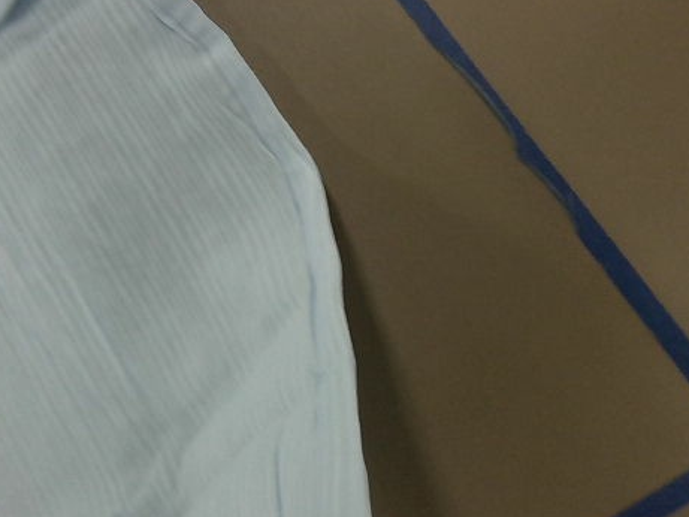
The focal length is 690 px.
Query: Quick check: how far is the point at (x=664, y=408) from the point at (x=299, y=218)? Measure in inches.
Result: Roughly 6.6 in.
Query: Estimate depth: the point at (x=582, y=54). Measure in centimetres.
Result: Looks like 29.4 cm.
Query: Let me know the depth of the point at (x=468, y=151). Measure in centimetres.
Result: That's 30.0 cm.
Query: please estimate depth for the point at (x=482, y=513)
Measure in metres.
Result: That's 0.285 m.
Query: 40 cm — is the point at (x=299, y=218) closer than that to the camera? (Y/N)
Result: Y
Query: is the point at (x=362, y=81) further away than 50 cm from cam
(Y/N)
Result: N
